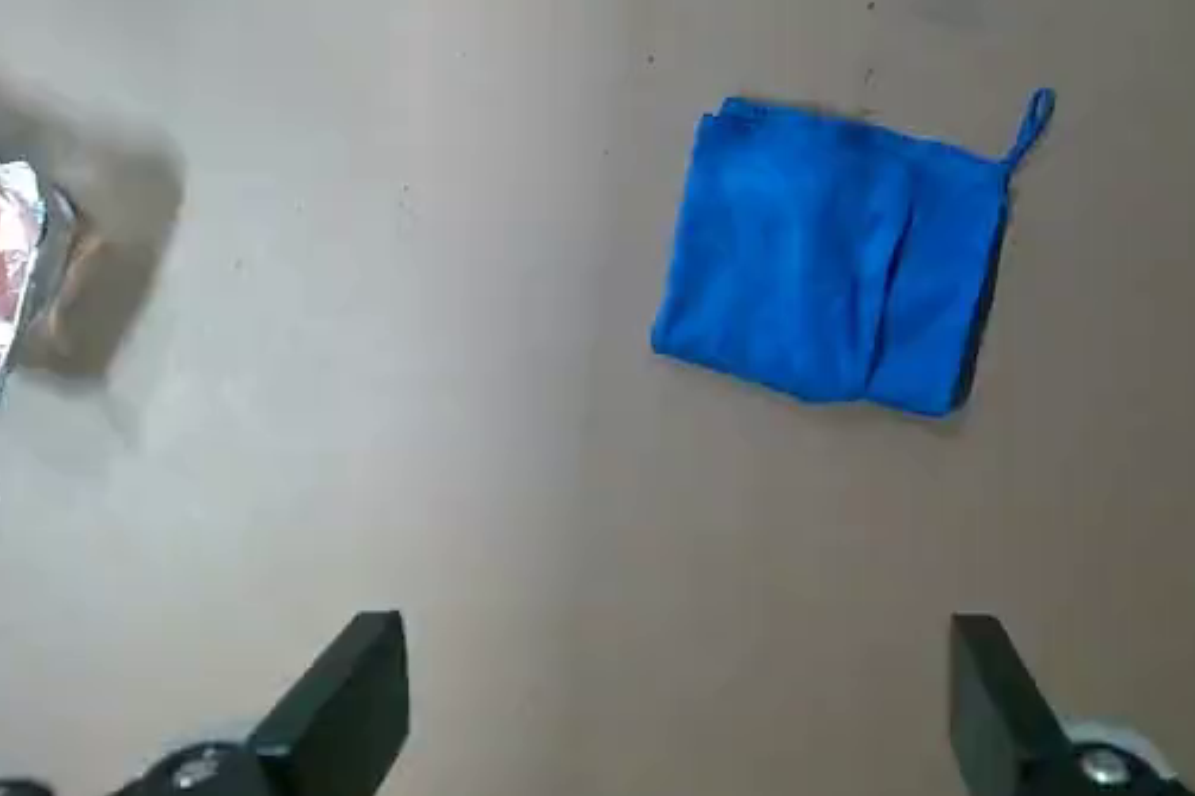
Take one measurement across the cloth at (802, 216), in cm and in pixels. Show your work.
Physical span ≈ 16.9 cm
Edges: (685, 190), (994, 259)
Span in pixels = sqrt((994 - 685)^2 + (259 - 190)^2) = 317 px
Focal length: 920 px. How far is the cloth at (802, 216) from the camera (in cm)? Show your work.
Distance from the camera = focal length * physical span / span in pixels = 920 * 16.9 / 317 = 49.0 cm
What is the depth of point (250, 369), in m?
0.530
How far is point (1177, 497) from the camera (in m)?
0.510
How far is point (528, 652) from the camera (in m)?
0.541
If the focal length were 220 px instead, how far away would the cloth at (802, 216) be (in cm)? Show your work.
Distance from the camera = focal length * physical span / span in pixels = 220 * 16.9 / 317 = 11.7 cm
